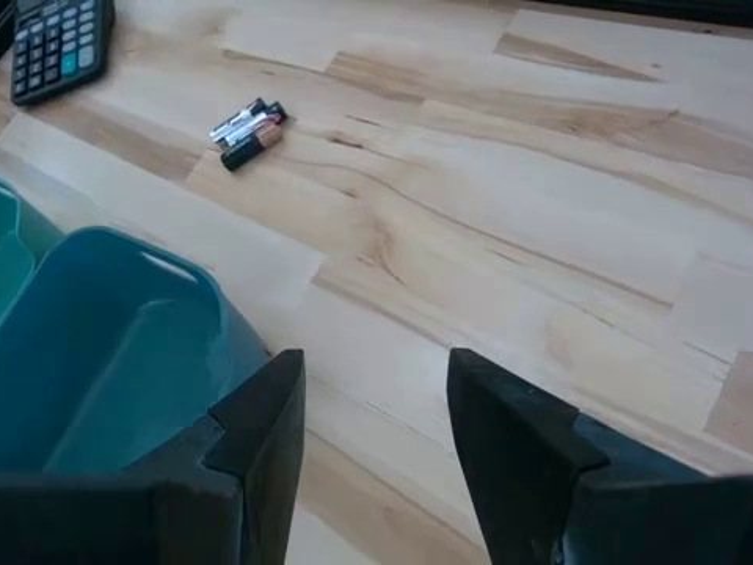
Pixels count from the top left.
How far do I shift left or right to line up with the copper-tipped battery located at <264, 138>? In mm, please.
left: 57 mm
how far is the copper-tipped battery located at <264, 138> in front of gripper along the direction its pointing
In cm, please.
roughly 30.4 cm
